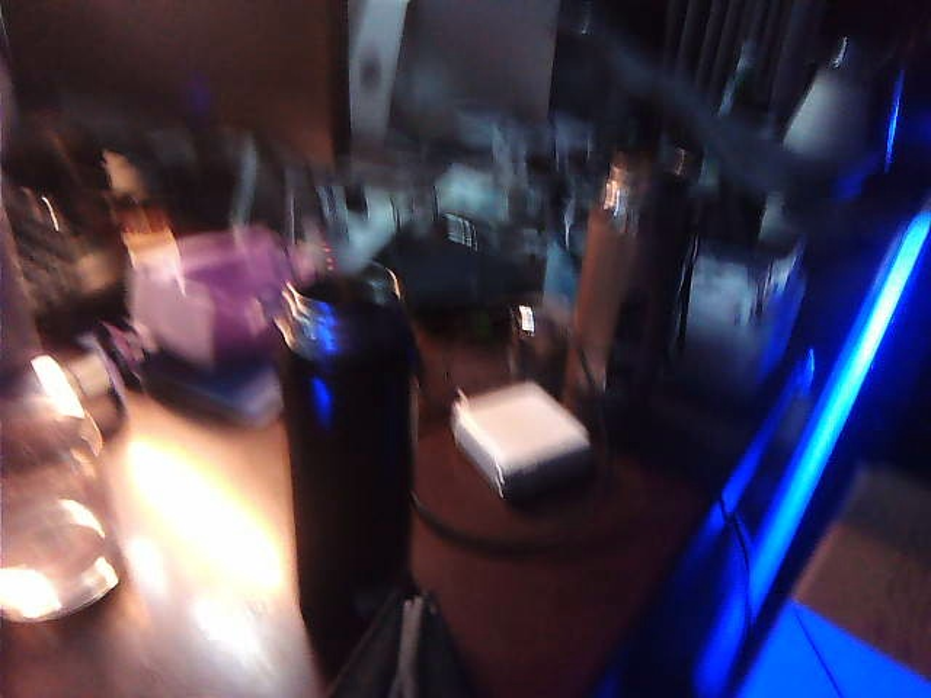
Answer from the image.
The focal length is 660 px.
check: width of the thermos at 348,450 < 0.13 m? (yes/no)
yes
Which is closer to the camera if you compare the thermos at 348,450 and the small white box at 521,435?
the thermos
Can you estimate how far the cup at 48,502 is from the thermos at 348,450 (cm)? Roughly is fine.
17 cm
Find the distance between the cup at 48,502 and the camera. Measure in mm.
340 mm
